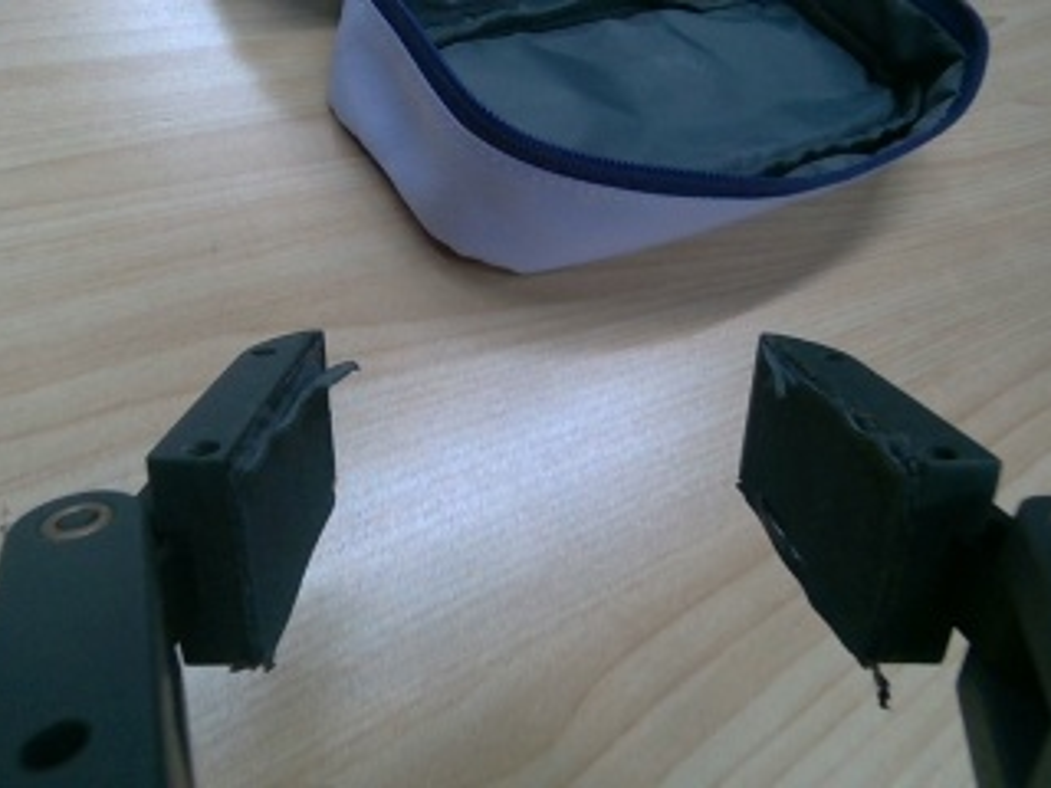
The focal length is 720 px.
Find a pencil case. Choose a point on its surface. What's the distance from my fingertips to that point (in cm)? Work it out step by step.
Where the fingertips would meet: at (527, 363), depth ≈ 10.8 cm
Pencil case: at (586, 129), depth ≈ 22.9 cm
Forward = object depth - fingertip depth = 22.9 - 10.8 = 12.1 cm
Right of the fingertips ≈ 2.4 cm
Down from the fingertips ≈ -8.1 cm
Distance = sqrt(forward^2 + right^2 + down^2) = sqrt(12.1^2 + 2.4^2 + (-8.1)^2) = 14.8 cm
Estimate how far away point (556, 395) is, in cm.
18.3
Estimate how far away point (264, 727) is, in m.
0.13
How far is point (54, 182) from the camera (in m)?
0.18
